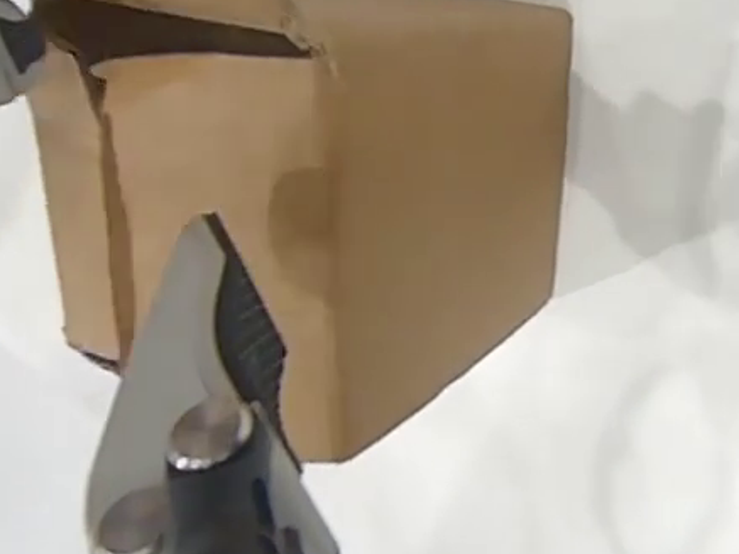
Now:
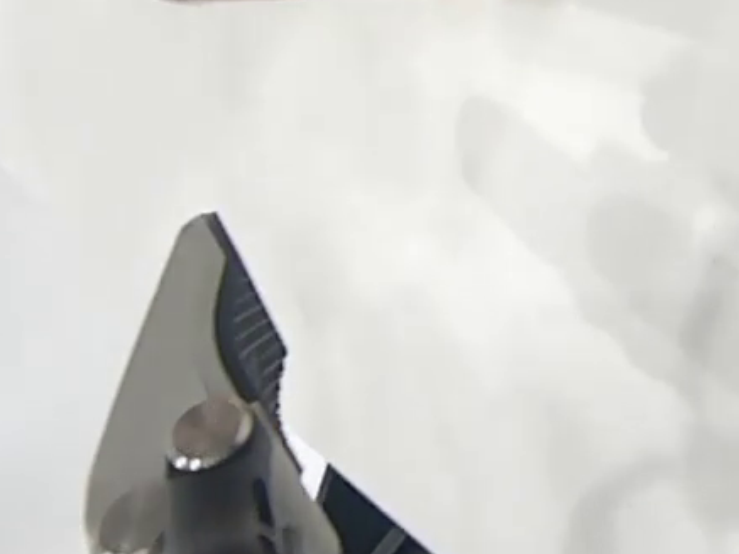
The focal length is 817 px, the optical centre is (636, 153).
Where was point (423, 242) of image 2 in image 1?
[467, 487]
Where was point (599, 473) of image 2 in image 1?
out of view
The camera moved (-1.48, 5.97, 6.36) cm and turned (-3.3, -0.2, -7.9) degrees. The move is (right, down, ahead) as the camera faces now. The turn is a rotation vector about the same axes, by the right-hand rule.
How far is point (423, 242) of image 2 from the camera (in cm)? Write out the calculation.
Match in image 1: (467, 487)
Lens distortion: too large to triangulate
Depth ≈ 18.5 cm
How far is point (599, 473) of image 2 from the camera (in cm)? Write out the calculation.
Match in image 1: out of view, so can't triangulate
Depth ≈ 17.6 cm
